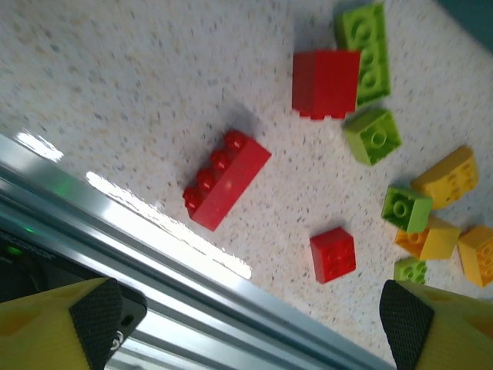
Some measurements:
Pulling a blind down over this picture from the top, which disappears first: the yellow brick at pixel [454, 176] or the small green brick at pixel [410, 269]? the yellow brick
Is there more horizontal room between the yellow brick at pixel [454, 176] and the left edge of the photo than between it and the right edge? yes
